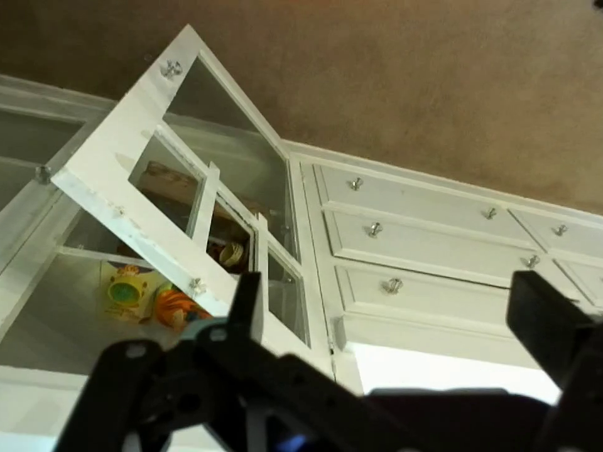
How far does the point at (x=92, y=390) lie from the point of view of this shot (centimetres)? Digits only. 9.4
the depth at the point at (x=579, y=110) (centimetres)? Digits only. 147.4
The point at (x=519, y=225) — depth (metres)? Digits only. 1.394
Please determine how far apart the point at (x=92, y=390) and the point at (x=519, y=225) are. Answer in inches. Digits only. 58.2
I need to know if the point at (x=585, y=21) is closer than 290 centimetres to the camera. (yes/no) Yes.
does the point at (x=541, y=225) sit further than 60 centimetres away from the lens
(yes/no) Yes.
